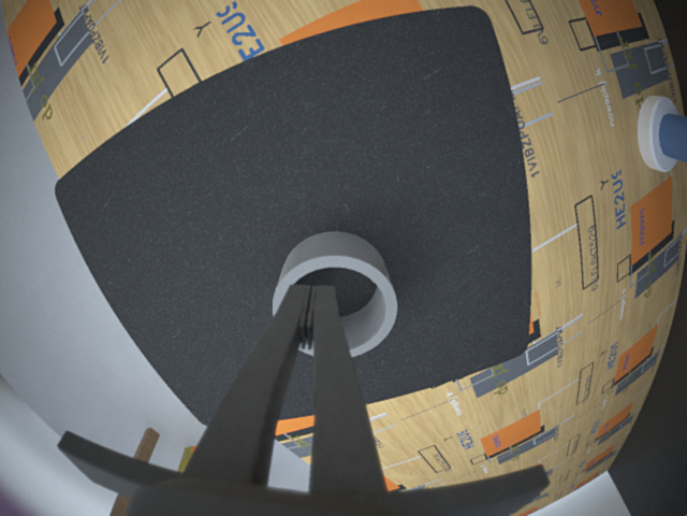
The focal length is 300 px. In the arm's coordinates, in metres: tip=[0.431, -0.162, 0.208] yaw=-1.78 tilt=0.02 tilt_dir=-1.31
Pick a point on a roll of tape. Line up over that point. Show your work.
Roll of tape: at (352, 256)
Going straight down, the gripper lands at: (322, 211)
Offset right in the image ≈ 0.021 m
Offset up in the image ≈ -0.018 m
Image right, in the arm's axes = (cos(yaw), sin(yaw)) = (cos(-1.78), sin(-1.78)) = (-0.208, -0.978)
Image up, in the arm's axes = (-sin(yaw), cos(yaw)) = (0.978, -0.208)
Move = offset right * image right + offset up * image up = 0.021 * (-0.208, -0.978) + (-0.018) * (0.978, -0.208) = (-0.022, -0.017) m
New position = tip + move = (0.431, -0.162) + (-0.022, -0.017) = (0.409, -0.179) m
Length of the move = sqrt((-0.022)^2 + (-0.017)^2) = 0.028 m
Lined up already (within 0.02 m)? 0.028 >= 0.02, so no
